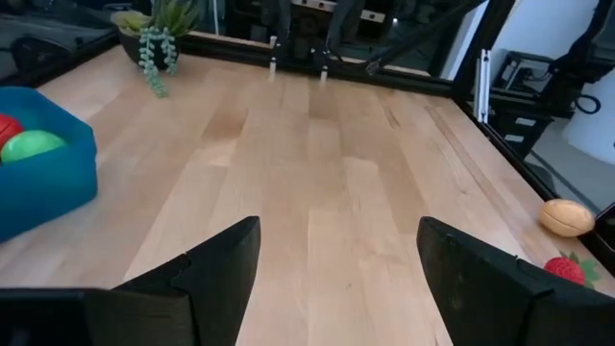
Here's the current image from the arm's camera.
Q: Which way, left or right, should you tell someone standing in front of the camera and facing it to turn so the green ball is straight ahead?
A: Right
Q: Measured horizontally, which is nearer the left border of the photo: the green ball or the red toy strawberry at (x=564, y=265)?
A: The green ball
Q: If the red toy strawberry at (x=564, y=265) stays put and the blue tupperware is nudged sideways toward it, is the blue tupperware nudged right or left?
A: Right
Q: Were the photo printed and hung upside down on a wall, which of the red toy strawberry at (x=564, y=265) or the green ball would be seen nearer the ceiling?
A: The red toy strawberry
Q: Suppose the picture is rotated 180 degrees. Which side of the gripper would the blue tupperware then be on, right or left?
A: Right
